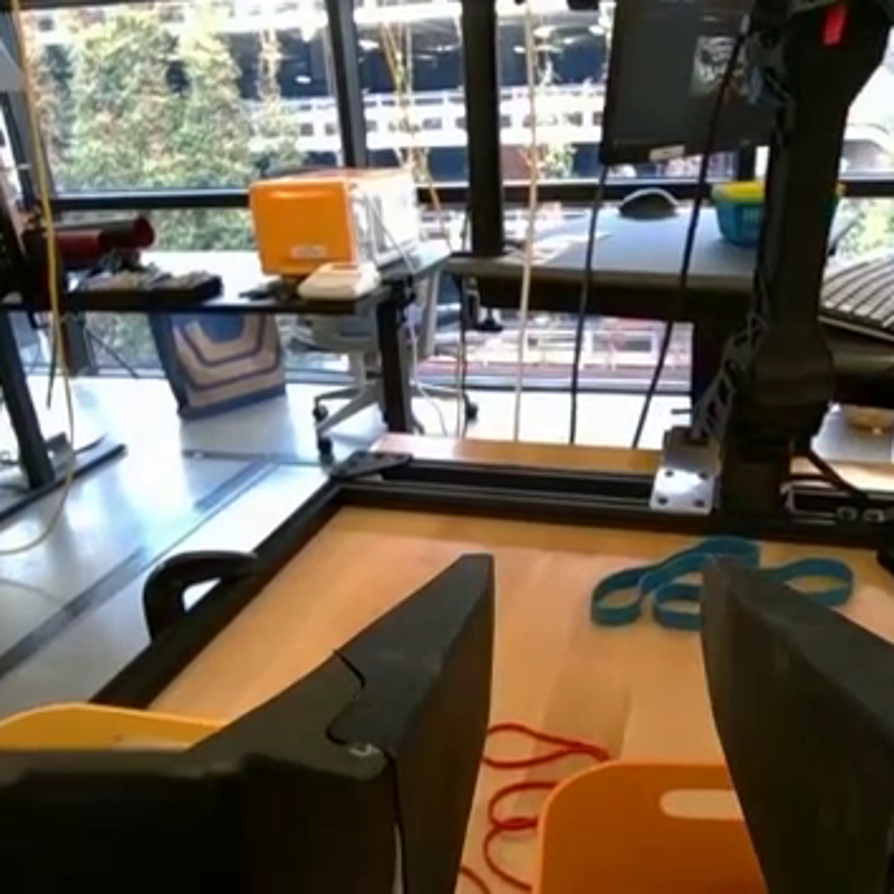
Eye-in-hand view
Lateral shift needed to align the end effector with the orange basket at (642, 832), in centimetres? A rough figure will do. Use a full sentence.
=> The left-right offset of the orange basket at (642, 832) with respect to the end effector is 4 centimetres to the right.
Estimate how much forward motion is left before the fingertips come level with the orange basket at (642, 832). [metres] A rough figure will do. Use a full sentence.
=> The gripper's remaining advance to be level with the orange basket at (642, 832) is 0.16 metres.
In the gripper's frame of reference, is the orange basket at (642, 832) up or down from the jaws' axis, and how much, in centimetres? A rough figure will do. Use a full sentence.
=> The TCP, moving up or down in gripper coordinates to center on the orange basket at (642, 832), needs to go 21 centimetres down.
